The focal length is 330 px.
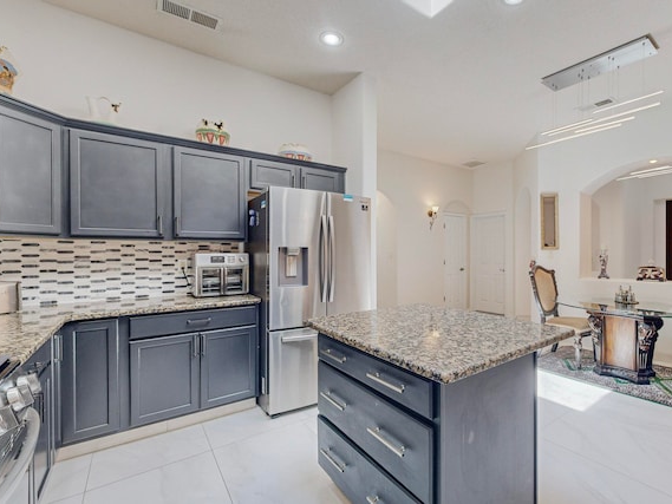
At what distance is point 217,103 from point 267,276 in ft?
5.84

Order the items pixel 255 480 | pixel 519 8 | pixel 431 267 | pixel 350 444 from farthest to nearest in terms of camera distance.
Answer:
pixel 431 267 → pixel 519 8 → pixel 255 480 → pixel 350 444

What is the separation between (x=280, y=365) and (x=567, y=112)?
453cm

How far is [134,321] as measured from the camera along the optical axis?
229 cm

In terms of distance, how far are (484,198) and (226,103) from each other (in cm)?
541

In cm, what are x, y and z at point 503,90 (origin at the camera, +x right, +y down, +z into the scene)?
(183, -176, 360)

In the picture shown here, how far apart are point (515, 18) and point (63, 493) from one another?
4.20 m

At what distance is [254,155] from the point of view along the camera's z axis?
2975 mm

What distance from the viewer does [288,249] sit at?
2.66 metres

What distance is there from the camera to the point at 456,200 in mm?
6708

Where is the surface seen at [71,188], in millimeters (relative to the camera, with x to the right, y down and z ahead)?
(-1780, -429, 2313)

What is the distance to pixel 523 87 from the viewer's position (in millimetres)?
3541

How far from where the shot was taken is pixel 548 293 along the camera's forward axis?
416 cm

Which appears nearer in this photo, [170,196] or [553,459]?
[553,459]

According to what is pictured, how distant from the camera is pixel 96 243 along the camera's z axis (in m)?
2.66

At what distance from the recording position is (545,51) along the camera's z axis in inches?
113

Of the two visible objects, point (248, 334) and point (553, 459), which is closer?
point (553, 459)

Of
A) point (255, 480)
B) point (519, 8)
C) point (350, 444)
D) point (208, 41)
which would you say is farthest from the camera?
point (208, 41)

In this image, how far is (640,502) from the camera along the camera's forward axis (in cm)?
168

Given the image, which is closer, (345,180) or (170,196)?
(170,196)

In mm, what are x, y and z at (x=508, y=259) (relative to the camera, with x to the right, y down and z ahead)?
(3272, 136, 6237)

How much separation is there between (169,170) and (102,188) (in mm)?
459

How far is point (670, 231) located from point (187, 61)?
7.95 metres
